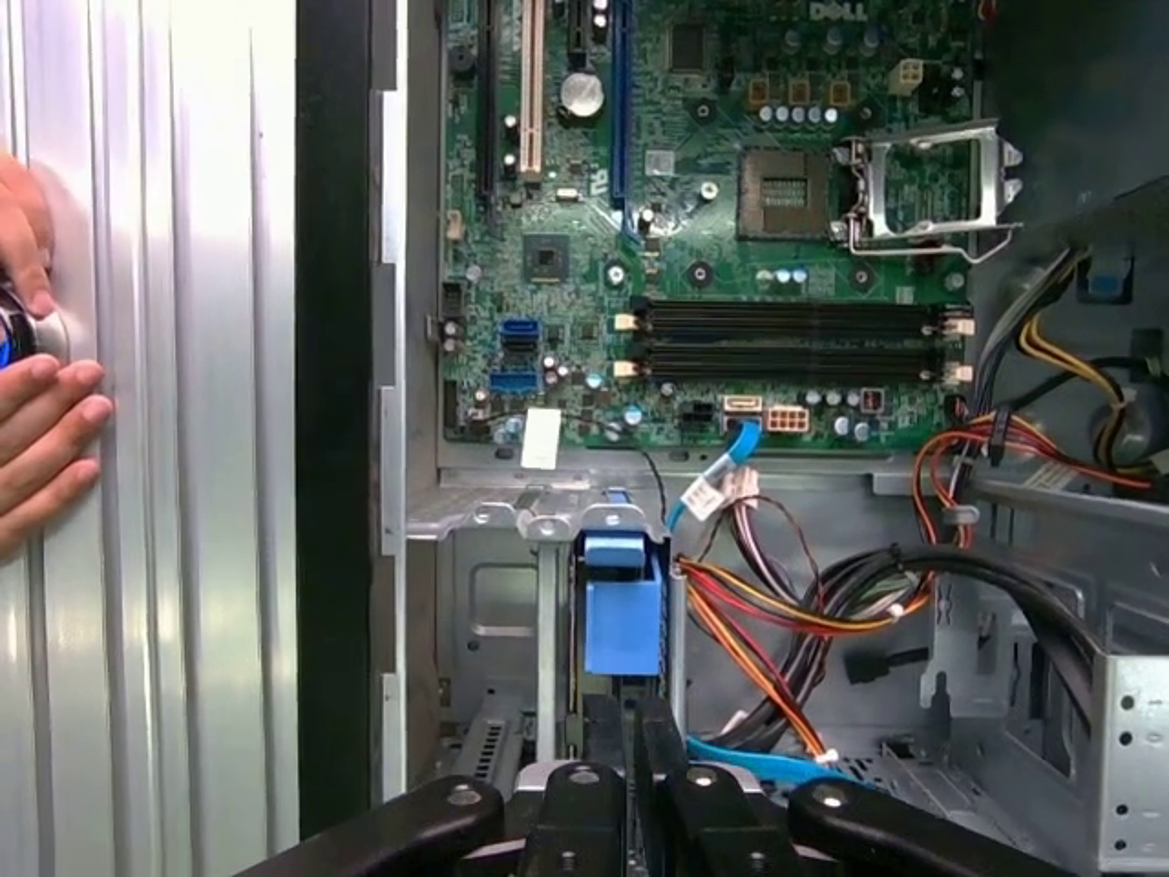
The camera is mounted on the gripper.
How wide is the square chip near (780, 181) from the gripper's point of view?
4.0 cm
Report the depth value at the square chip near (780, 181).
33.2 cm
